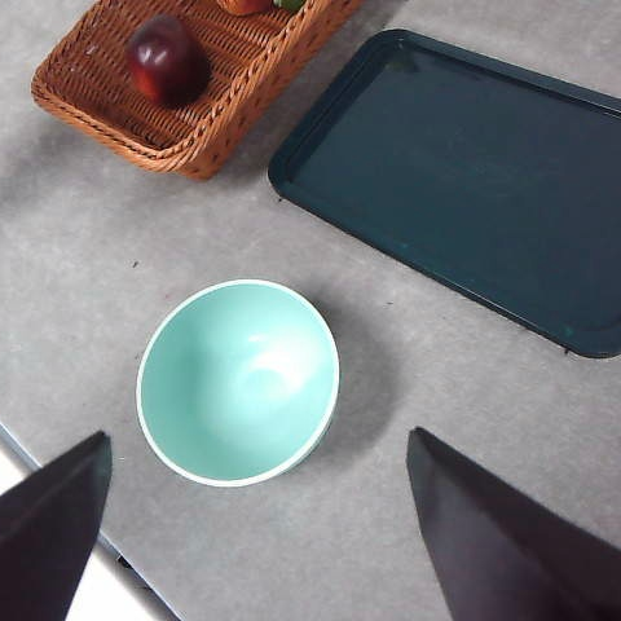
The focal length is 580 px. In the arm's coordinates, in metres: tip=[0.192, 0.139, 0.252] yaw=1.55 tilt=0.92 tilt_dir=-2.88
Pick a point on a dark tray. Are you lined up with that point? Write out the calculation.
Dark tray: at (509, 180)
Going straight down, the gripper lands at: (401, 557)
Gap right in the picture ≈ 0.093 m
Gap up in the picture ≈ 0.223 m
Picture right, in the arm's axes = (cos(yaw), sin(yaw)) = (cos(1.55), sin(1.55)) = (0.021, 1.000)
Picture up, in the arm's axes = (-sin(yaw), cos(yaw)) = (-1.000, 0.021)
Move = gap right · picture right + gap up · picture up = 0.093 · (0.021, 1.000) + 0.223 · (-1.000, 0.021) = (-0.221, 0.098) m
Goal = tip + move = (0.192, 0.139) + (-0.221, 0.098) = (-0.029, 0.237) m
Length of the move = √((-0.221)² + 0.098²) = 0.242 m
Lined up (within 0.02 m)? 0.242 ≥ 0.02, so no
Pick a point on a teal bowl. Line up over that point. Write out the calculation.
Teal bowl: at (238, 382)
Going straight down, the gripper lands at: (401, 557)
Gap right in the picture ≈ -0.091 m
Gap up in the picture ≈ 0.105 m
Picture right, in the arm's axes = (cos(yaw), sin(yaw)) = (cos(1.55), sin(1.55)) = (0.021, 1.000)
Picture up, in the arm's axes = (-sin(yaw), cos(yaw)) = (-1.000, 0.021)
Move = gap right · picture right + gap up · picture up = -0.091 · (0.021, 1.000) + 0.105 · (-1.000, 0.021) = (-0.107, -0.089) m
Goal = tip + move = (0.192, 0.139) + (-0.107, -0.089) = (0.085, 0.050) m
Length of the move = √((-0.107)² + (-0.089)²) = 0.139 m
Lined up already (within 0.02 m)? 0.139 ≥ 0.02, so no
